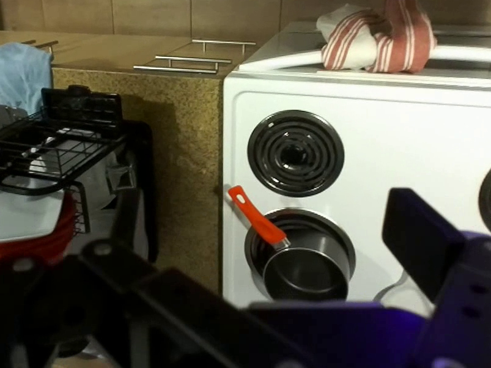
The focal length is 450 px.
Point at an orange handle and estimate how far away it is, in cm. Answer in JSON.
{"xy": [257, 217], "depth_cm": 86.1}
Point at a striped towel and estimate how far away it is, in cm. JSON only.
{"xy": [404, 34], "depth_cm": 80.4}
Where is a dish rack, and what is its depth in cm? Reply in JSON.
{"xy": [89, 162], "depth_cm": 81.3}
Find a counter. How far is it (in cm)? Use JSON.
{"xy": [186, 187], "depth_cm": 105.2}
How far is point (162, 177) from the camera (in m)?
1.06
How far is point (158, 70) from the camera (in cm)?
101.7
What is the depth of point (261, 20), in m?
1.66
